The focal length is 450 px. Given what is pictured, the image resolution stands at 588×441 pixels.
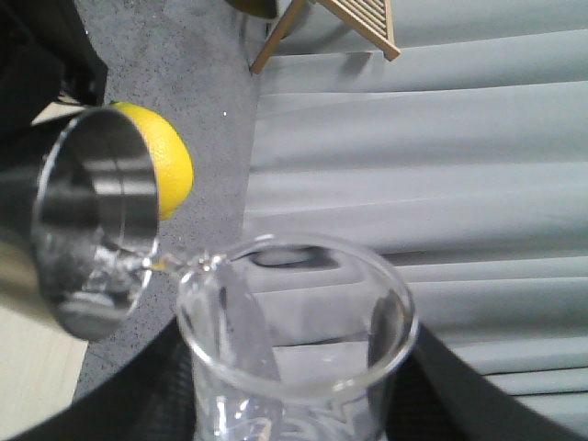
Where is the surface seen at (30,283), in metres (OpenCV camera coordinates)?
(-0.052, 0.014, 0.089)

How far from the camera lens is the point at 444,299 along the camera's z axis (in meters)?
0.598

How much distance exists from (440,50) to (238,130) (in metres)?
0.407

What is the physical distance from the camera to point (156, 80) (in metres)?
0.477

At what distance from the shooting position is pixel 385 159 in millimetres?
784

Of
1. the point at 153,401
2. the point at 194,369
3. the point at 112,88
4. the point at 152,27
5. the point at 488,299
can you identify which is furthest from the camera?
the point at 488,299

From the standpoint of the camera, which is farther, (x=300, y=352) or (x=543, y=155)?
(x=543, y=155)

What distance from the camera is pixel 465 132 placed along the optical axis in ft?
2.466

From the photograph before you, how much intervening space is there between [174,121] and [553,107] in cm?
59.5

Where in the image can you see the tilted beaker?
(294,349)

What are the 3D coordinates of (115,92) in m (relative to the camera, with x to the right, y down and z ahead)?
(-0.161, -0.105, 0.401)

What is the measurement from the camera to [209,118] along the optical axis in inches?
24.43

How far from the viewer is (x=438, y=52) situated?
83.5cm

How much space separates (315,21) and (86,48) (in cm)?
89.1

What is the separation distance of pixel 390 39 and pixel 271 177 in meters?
0.330

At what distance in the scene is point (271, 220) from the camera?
73.5 centimetres

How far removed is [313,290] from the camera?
4.37 inches

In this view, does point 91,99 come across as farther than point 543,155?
No
